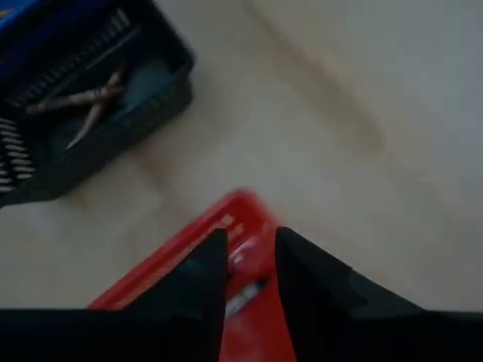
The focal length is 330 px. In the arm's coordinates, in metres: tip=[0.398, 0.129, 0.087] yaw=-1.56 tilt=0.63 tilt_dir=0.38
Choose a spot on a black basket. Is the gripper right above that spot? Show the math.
Black basket: at (55, 53)
Where the gripper would land: (279, 246)
Offset right in the image ≈ -0.155 m
Offset up in the image ≈ 0.141 m
Image right, in the arm's axes = (cos(yaw), sin(yaw)) = (cos(-1.56), sin(-1.56)) = (0.011, -1.000)
Image up, in the arm's axes = (-sin(yaw), cos(yaw)) = (1.000, 0.011)
Move = offset right × image right + offset up × image up = -0.155 × (0.011, -1.000) + 0.141 × (1.000, 0.011) = (0.139, 0.157) m
New position = tip + move = (0.398, 0.129) + (0.139, 0.157) = (0.537, 0.286) m
Distance to move = √(0.139² + 0.157²) = 0.210 m
Lined up (within 0.02 m)? 0.210 ≥ 0.02, so no
